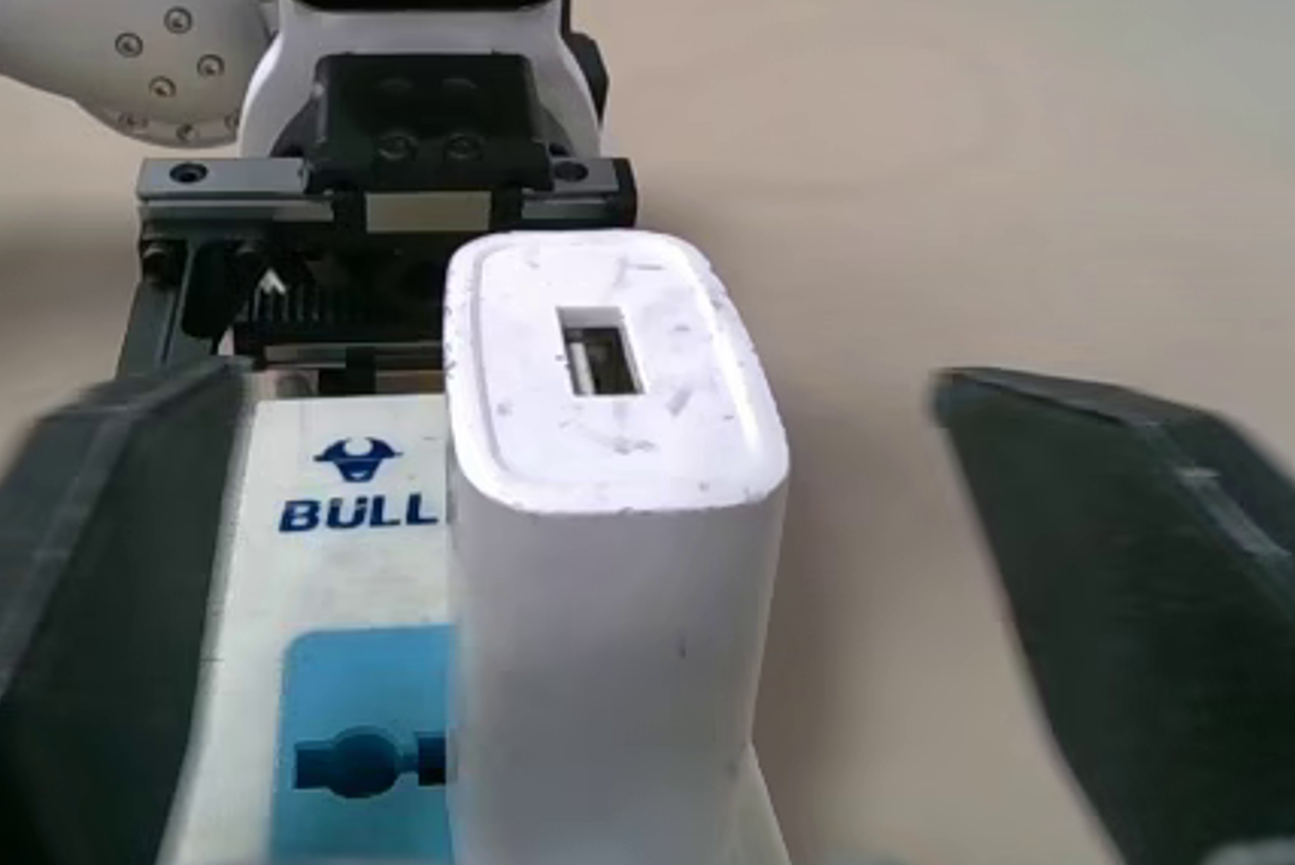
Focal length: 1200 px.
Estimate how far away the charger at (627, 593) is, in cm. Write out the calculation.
Actual span ≈ 2.4 cm
Edges: (454, 596), (772, 591)
Span in the image = √((772 - 454)² + (596 - 591)²) = 318 px
Depth = focal length × actual span / span in the image = 1200 × 2.4 / 318 = 9.1 cm
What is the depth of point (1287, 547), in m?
0.066
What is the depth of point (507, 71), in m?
0.196
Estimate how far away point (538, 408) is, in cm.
9.7
